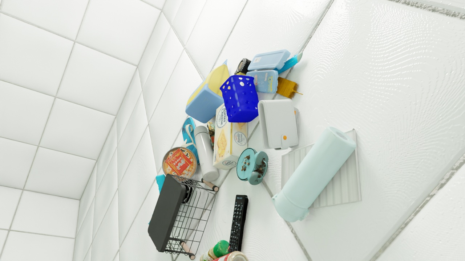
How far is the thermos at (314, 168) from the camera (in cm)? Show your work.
Edges: (345, 133), (280, 217)
Real span parallel to the image plane ~ 20.9 cm
Apparent span = sqrt((345 - 280)**2 + (217 - 133)**2) = 106 px
Focal length ~ 330 px
Distance = focal length * real span / apparent span = 330 * 20.9 / 106 = 65.1 cm
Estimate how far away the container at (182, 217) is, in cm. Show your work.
Edges: (192, 179), (166, 253)
Real span parallel to the image plane ~ 24.9 cm
Apparent span = sqrt((192 - 166)**2 + (253 - 179)**2) = 78 px
Distance = focal length * real span / apparent span = 330 * 24.9 / 78 = 105.3 cm
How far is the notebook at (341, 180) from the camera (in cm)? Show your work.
Edges: (281, 168), (359, 168)
Real span parallel to the image plane ~ 16.4 cm
Apparent span = 359 - 281 = 78 px
Distance = focal length * real span / apparent span = 330 * 16.4 / 78 = 69.4 cm
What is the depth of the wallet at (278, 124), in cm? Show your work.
Edges: (278, 99), (278, 149)
Real span parallel to the image plane ~ 11.8 cm
Apparent span = 149 - 99 = 50 px
Distance = focal length * real span / apparent span = 330 * 11.8 / 50 = 77.9 cm
